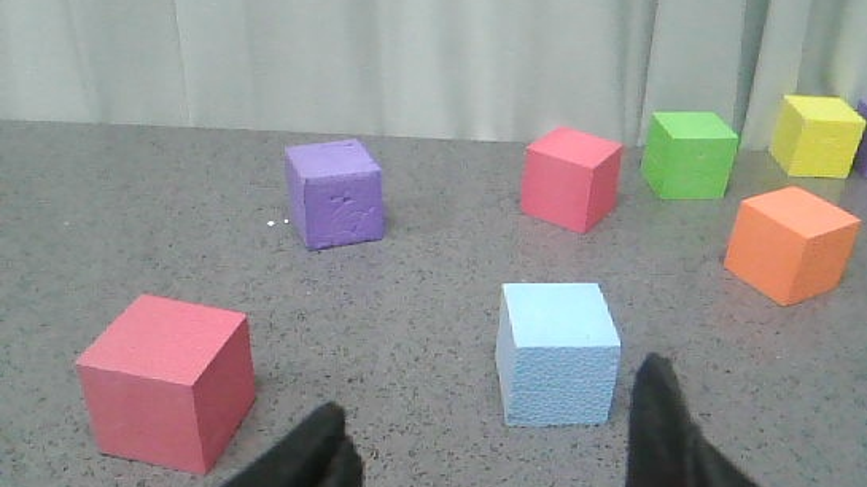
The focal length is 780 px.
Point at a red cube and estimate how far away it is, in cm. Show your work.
Location: (167, 376)
Edges: (76, 365), (253, 399)
Size in the image = √((253 − 76)² + (399 − 365)²) = 180 px
Actual size ≈ 9.1 cm
Distance from the camera = focal length × actual size ÷ size in the image = 780 × 9.1 ÷ 180 = 39.4 cm
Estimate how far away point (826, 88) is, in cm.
78.9
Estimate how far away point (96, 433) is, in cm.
39.7
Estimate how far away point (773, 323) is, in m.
0.55
